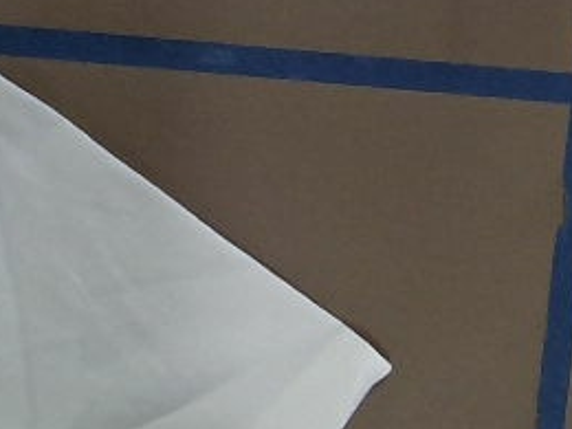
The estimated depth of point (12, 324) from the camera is 33.8 cm.
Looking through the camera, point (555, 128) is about 33.6 cm away.
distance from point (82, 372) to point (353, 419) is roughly 9.2 cm
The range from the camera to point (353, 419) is 34.4 cm.
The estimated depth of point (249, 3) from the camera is 33.1 cm.
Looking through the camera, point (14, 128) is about 33.2 cm away.
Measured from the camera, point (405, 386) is 34.3 cm away.
